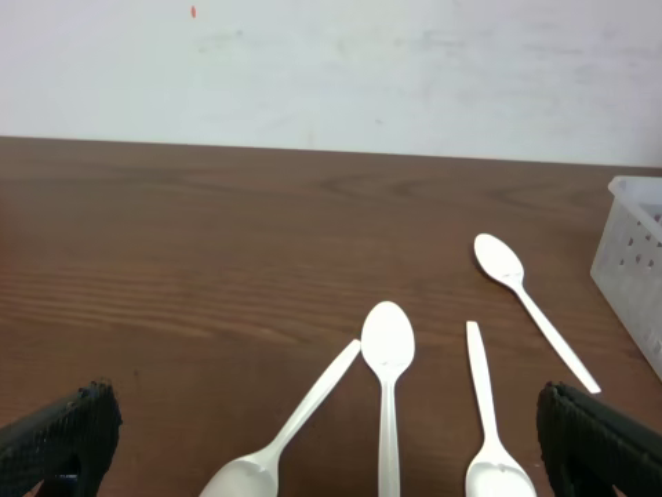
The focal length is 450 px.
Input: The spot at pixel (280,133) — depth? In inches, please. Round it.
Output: 23 inches
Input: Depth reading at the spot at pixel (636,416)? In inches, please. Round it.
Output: 11 inches
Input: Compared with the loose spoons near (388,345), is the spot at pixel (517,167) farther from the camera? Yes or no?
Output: yes
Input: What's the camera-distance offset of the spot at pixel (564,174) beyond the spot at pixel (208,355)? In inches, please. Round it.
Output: 10 inches
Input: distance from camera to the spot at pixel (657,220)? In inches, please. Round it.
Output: 15 inches
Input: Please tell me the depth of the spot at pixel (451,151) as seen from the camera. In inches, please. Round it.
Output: 23 inches
